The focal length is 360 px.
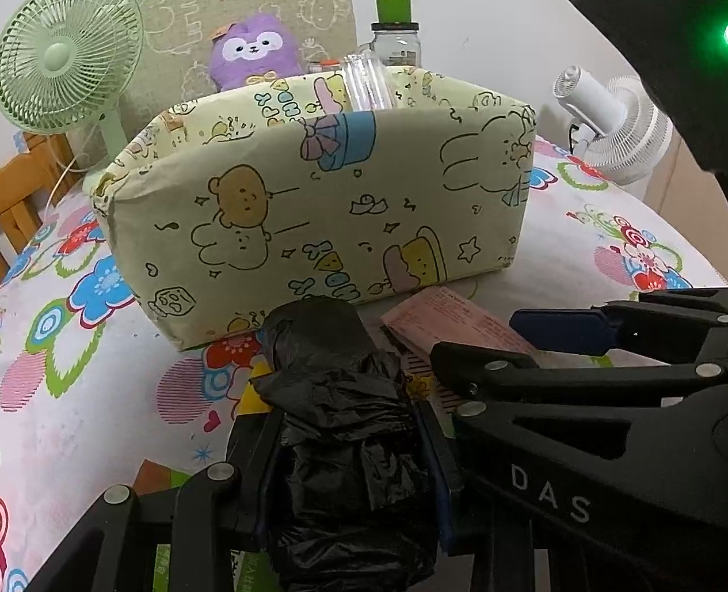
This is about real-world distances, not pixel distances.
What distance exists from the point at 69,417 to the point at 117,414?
3.9 centimetres

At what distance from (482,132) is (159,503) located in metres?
0.165

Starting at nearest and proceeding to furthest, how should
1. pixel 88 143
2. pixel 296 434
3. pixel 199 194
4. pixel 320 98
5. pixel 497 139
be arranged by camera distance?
pixel 296 434 < pixel 199 194 < pixel 497 139 < pixel 320 98 < pixel 88 143

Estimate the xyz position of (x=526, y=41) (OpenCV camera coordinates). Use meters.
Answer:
(0.366, -0.572, 0.576)

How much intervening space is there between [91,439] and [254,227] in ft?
0.450

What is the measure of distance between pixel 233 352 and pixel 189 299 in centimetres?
4.0

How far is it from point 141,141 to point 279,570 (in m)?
0.203

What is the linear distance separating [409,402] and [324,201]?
0.262 ft

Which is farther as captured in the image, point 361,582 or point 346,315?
point 346,315

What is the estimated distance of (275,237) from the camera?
0.439ft

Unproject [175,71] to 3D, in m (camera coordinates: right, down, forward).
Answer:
(-0.314, -0.391, 0.452)

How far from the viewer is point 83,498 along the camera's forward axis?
105 millimetres

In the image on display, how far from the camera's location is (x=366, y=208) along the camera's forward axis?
140 mm

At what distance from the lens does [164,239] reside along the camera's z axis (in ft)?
0.384

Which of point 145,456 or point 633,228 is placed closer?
point 145,456

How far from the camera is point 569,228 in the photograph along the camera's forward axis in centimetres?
23.2

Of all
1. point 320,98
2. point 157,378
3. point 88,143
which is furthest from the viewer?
point 88,143

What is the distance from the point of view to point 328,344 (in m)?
0.111

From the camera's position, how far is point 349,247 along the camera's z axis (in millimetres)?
151

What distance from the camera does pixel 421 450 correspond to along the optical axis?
84 mm

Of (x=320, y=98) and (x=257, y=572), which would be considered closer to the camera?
(x=257, y=572)

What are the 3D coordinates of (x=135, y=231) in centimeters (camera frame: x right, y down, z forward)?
(-8.4, -2.5, 11.0)

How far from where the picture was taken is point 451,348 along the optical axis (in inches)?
5.12
